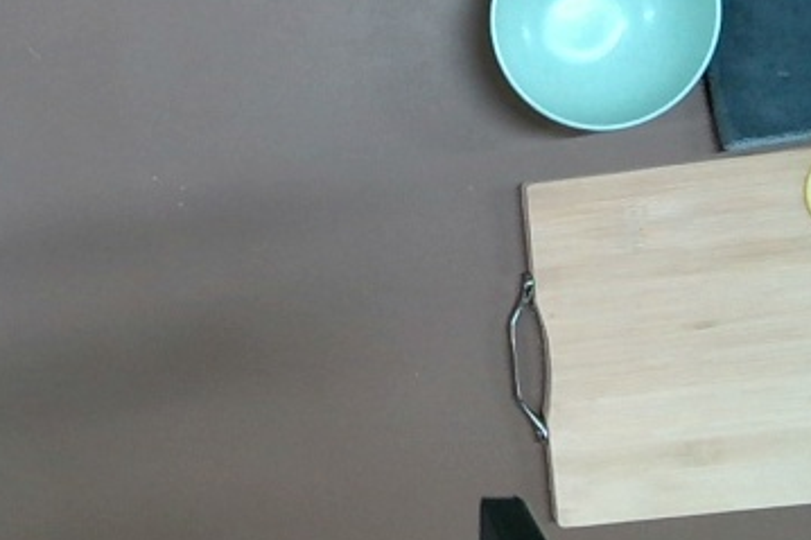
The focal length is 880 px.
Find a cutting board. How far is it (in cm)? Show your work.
Position in the image: (733, 344)
Endpoints: (756, 157), (790, 504)
Size in the image = sqrt((790 - 756)**2 + (504 - 157)**2) = 349 px
True size ~ 23.4 cm
Depth = focal length * true size / size in the image = 880 * 23.4 / 349 = 59.0 cm
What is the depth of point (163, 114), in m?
0.581
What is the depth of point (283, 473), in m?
0.605
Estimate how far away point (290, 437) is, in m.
0.601
